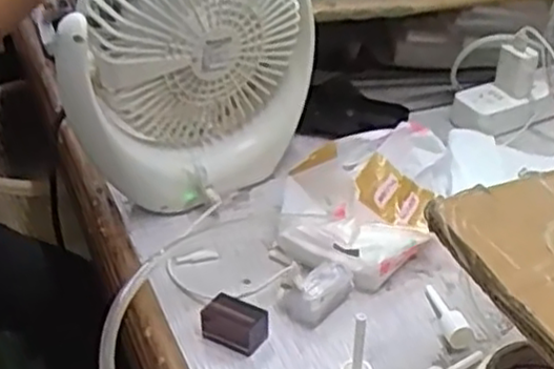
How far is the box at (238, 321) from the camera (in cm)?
49.7
